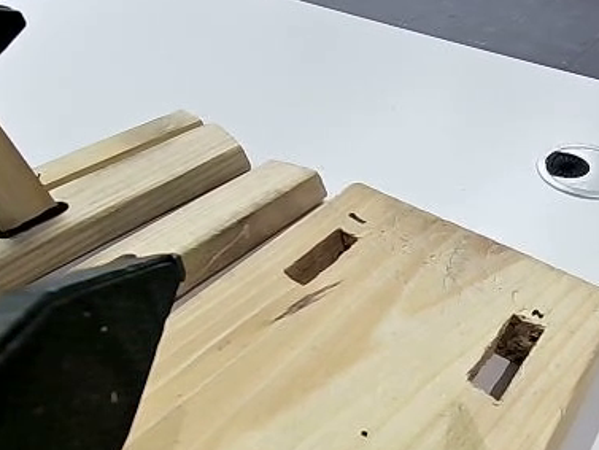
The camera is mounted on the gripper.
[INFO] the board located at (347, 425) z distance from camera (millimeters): 143
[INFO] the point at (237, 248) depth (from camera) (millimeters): 244
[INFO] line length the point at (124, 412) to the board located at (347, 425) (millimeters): 79
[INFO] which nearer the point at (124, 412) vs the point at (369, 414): point at (124, 412)
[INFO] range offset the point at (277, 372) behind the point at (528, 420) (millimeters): 30
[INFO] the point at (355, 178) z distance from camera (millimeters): 292
